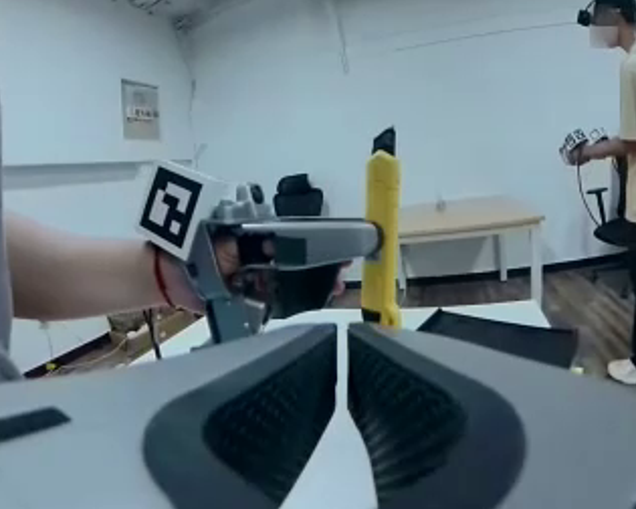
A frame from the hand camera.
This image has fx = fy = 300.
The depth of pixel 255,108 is 265 centimetres.
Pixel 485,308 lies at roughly 69 centimetres from the camera.
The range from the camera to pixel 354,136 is 245 centimetres.
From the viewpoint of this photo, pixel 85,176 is 198 centimetres away.
